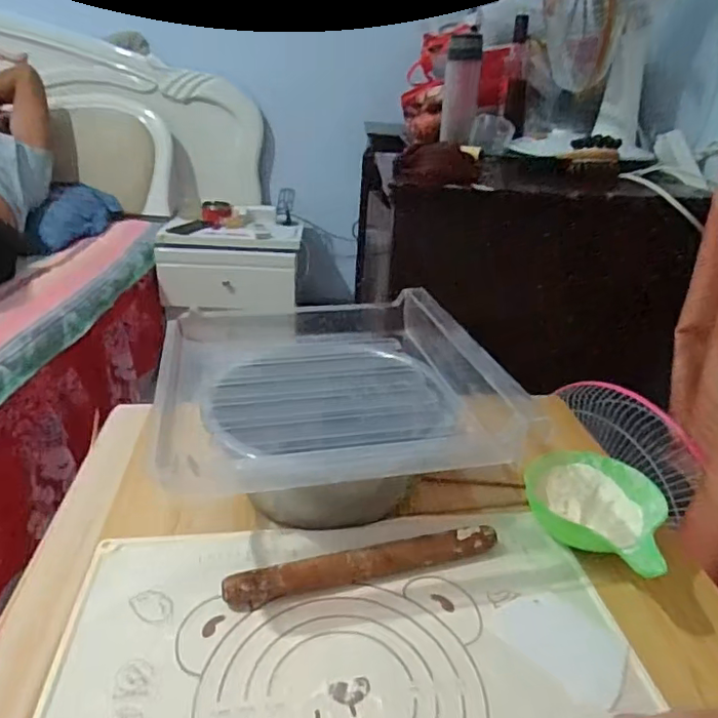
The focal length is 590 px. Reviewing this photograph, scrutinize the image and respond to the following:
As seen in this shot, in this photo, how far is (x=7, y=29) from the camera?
216.5 centimetres

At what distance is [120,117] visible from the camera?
194.6cm

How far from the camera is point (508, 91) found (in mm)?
1506

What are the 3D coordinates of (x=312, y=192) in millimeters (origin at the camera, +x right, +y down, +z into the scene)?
(-175, -623, 2217)

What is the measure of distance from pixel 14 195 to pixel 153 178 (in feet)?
1.523

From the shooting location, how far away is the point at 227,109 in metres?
2.091

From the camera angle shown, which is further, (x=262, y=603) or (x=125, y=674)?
(x=262, y=603)

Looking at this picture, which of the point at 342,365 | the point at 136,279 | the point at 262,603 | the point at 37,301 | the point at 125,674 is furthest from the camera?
the point at 136,279

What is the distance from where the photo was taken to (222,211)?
6.878ft

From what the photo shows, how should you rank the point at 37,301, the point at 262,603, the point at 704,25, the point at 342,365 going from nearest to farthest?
the point at 262,603, the point at 342,365, the point at 704,25, the point at 37,301

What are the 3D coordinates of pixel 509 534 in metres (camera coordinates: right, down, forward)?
(0.171, 0.200, 0.673)

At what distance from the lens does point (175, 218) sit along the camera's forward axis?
2.036m

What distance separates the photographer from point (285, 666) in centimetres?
50.8

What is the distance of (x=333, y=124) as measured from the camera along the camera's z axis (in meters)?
2.120

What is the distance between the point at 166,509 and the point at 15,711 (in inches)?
9.26

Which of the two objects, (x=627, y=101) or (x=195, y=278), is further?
(x=195, y=278)

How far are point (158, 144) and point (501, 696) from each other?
1991mm

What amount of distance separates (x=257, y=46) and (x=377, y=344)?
156.8 centimetres

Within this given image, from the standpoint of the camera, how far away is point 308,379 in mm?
779

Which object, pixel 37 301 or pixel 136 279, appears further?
pixel 136 279

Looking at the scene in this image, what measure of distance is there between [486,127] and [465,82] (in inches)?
4.35

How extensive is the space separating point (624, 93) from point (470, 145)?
12.89 inches

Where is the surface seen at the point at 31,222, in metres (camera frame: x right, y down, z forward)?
(-0.906, -0.379, 1.639)
